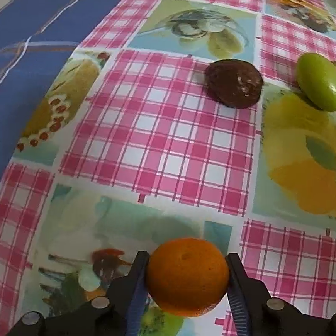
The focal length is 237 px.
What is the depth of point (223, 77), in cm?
14.1
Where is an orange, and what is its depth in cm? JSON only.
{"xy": [187, 275], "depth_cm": 9.5}
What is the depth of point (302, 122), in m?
0.162
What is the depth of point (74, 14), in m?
0.203
